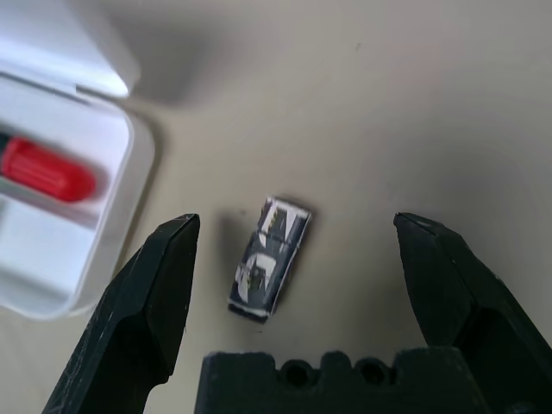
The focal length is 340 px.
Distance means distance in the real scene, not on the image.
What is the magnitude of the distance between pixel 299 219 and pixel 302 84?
0.176ft

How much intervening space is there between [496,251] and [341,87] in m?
0.080

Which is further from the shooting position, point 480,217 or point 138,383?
point 480,217

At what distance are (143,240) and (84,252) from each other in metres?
0.024

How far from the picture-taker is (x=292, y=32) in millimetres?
134

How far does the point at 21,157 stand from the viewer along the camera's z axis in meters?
0.132

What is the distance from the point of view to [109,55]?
103 mm

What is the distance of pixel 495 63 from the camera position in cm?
12.0

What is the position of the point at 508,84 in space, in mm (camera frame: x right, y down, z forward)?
(85, -43, 119)

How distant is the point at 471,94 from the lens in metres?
0.121

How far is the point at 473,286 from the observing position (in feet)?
0.258

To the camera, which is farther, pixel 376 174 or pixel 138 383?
pixel 376 174

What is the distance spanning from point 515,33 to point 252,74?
3.79 inches

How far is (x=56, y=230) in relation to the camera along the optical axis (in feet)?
0.452

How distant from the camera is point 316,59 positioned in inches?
5.16

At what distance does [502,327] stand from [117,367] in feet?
0.269

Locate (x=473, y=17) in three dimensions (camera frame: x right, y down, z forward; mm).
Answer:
(75, -69, 123)

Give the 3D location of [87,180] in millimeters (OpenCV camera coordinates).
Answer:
(-73, -11, 135)

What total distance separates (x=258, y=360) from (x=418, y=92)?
11.0 centimetres

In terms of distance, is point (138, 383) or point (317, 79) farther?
point (317, 79)

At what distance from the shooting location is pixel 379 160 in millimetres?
125
